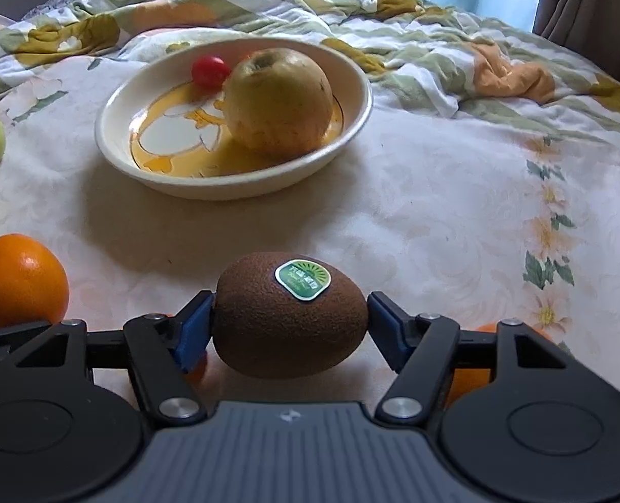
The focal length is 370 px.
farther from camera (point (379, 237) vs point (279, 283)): point (379, 237)
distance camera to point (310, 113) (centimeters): 20.7
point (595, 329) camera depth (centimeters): 16.3
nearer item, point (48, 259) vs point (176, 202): point (48, 259)
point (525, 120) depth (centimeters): 60.1
